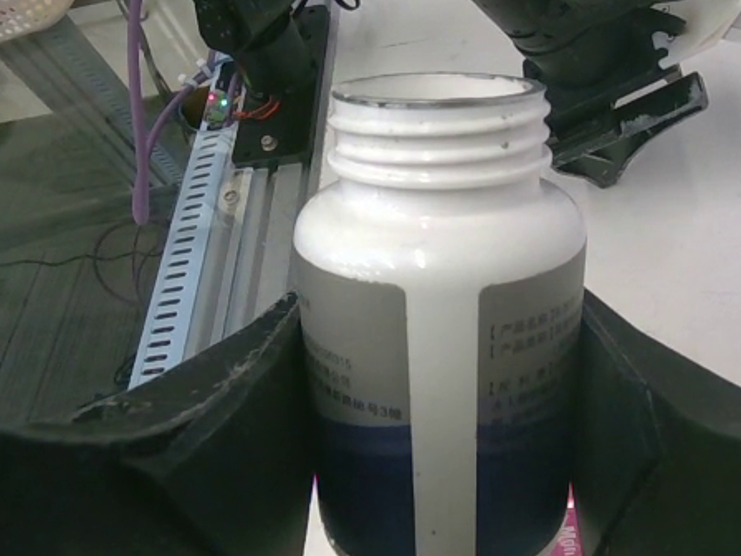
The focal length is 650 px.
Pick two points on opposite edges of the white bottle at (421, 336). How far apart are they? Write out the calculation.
Actual size ≈ 4.5 cm
Edge pixels: (306, 336), (578, 336)
Size in the image = 578 - 306 = 272 px
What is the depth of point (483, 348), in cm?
9.4
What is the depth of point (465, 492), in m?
0.10
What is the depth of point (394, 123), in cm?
9.0
